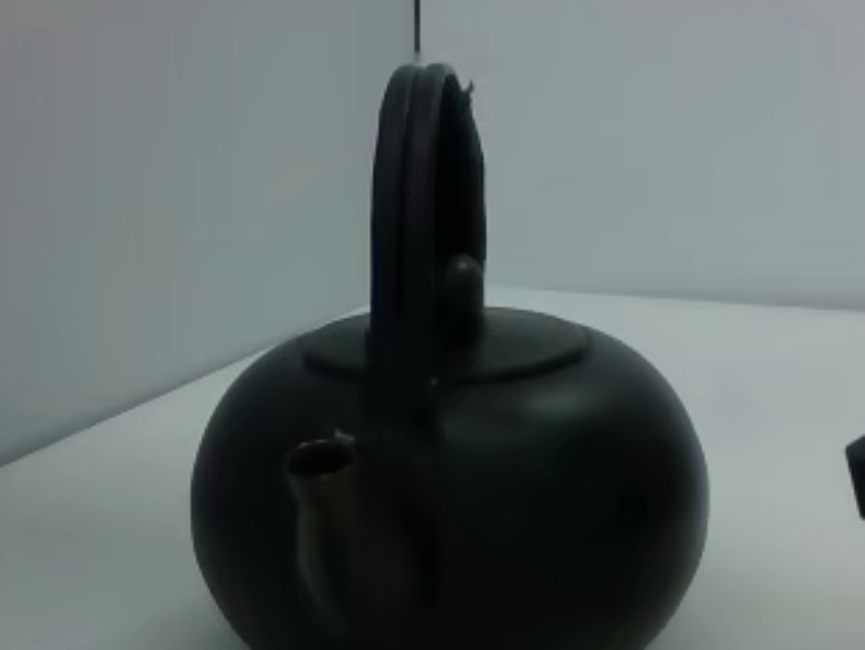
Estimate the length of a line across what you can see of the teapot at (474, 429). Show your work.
Real size ≈ 11.2 cm
Edge pixels: (301, 337), (701, 551)
Apparent size = √((701 − 301)² + (551 − 337)²) = 454 px
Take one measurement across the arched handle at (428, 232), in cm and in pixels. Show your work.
Real size ≈ 7.3 cm
Edge pixels: (424, 403), (432, 69)
Apparent size = √((432 − 424)² + (403 − 69)²) = 334 px
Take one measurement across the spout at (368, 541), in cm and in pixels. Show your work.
Real size ≈ 2.9 cm
Edge pixels: (295, 560), (416, 530)
Apparent size = √((416 − 295)² + (560 − 530)²) = 125 px
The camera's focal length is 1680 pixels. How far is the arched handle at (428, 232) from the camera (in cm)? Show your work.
Depth = focal length × real size / apparent size = 1680 × 7.3 / 334 = 36.7 cm
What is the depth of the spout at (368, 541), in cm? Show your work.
Depth = focal length × real size / apparent size = 1680 × 2.9 / 125 = 39.0 cm
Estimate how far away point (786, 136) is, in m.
0.781
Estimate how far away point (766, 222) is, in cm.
79.9
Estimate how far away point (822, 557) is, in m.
0.510
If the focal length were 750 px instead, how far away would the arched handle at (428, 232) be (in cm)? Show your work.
Depth = focal length × real size / apparent size = 750 × 7.3 / 334 = 16.4 cm
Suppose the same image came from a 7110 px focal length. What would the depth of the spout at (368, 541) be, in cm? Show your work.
Depth = focal length × real size / apparent size = 7110 × 2.9 / 125 = 165.0 cm
